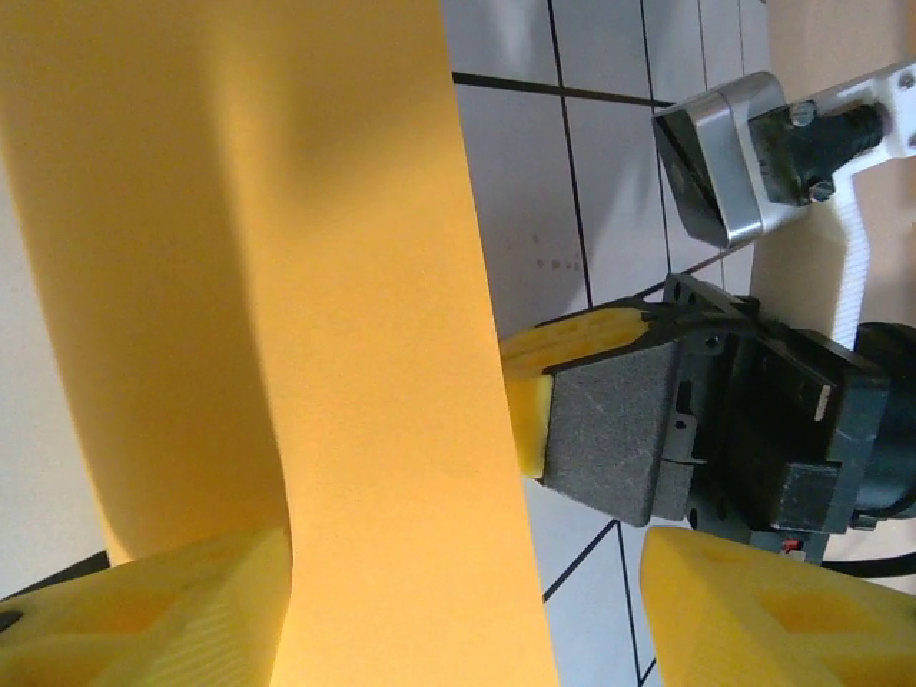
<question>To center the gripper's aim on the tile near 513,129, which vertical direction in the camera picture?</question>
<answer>Up.</answer>
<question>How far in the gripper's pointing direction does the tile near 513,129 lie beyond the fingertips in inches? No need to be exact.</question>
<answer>About 6 in.</answer>
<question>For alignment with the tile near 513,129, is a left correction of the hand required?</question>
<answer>No.</answer>
